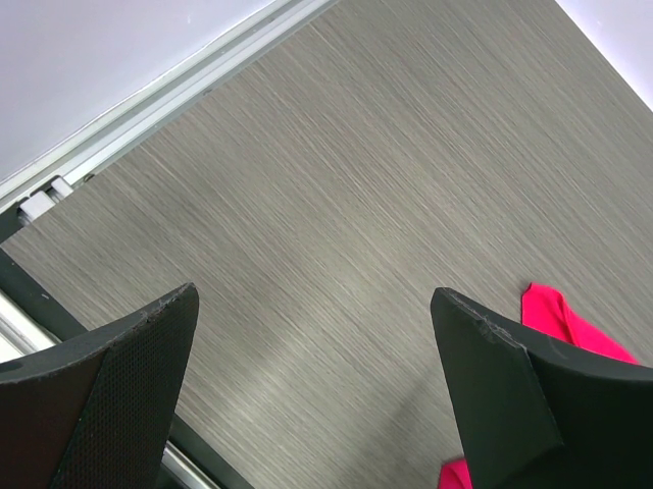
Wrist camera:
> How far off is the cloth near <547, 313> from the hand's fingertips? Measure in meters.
0.390 meters
